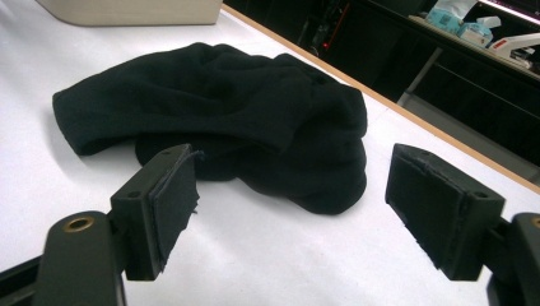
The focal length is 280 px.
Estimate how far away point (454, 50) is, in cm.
93.3
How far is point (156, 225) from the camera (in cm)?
7.1
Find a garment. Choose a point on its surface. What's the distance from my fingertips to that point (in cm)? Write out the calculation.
Where the fingertips would meet: at (291, 168), depth ≈ 11.2 cm
Garment: at (223, 107), depth ≈ 19.6 cm
Forward = object depth - fingertip depth = 19.6 - 11.2 = 8.4 cm
Right of the fingertips ≈ -4.1 cm
Down from the fingertips ≈ -3.8 cm
Distance = sqrt(forward^2 + right^2 + down^2) = sqrt(8.4^2 + (-4.1)^2 + (-3.8)^2) = 10.1 cm
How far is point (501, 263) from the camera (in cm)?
6.5
